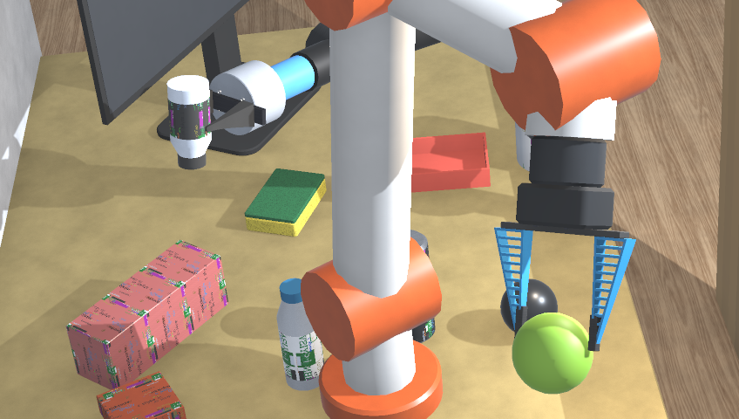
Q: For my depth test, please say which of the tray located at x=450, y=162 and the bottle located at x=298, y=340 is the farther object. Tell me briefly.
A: I'd go with the tray.
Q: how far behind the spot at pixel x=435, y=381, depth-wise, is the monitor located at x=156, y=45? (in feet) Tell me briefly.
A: Something like 1.2 feet.
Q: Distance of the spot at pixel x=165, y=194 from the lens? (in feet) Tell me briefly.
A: Looks like 7.6 feet.
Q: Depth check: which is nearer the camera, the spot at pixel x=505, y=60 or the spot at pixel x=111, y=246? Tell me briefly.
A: The spot at pixel x=505, y=60.
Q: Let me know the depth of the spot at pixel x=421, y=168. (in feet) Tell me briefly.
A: The depth is 7.6 feet.
